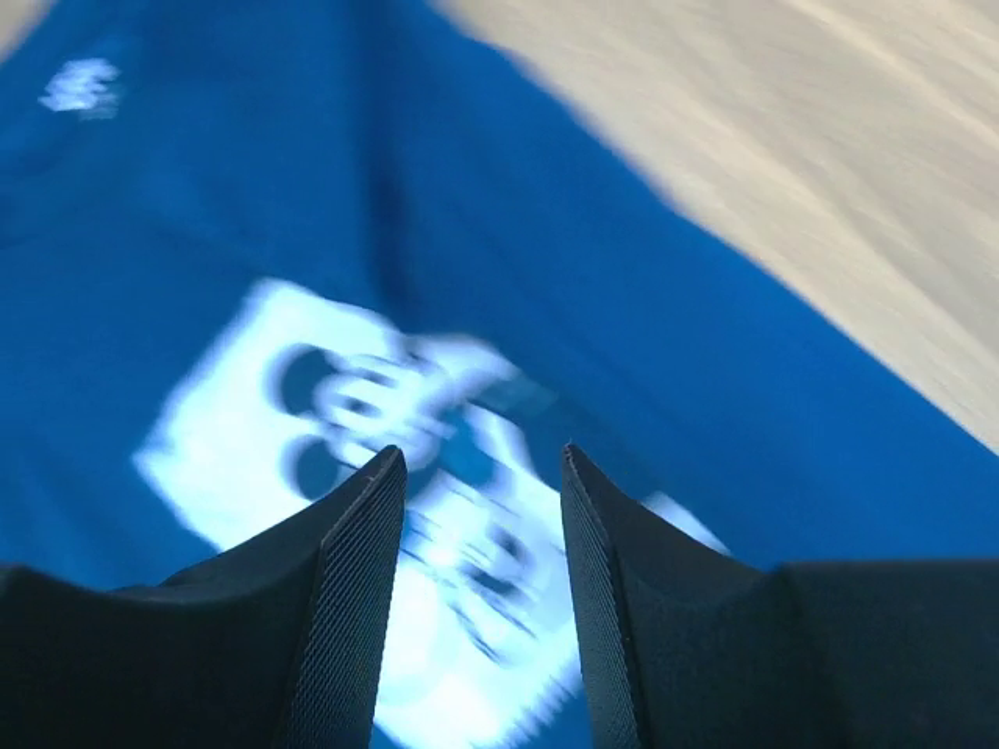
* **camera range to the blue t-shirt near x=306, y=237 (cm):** 23.4
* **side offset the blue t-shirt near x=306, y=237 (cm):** left 6.8
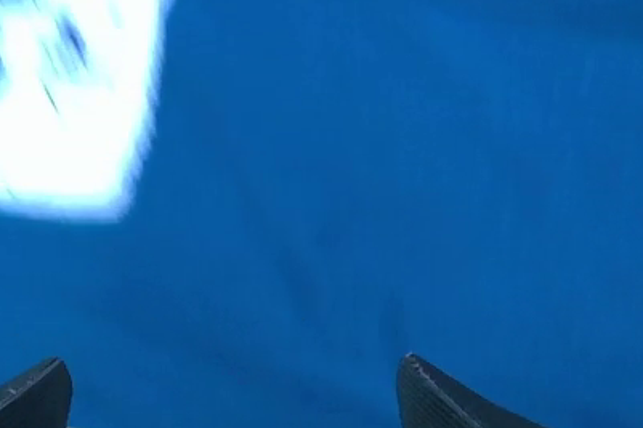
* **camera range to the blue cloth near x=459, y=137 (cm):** 26.8
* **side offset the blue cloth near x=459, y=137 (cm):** right 9.5
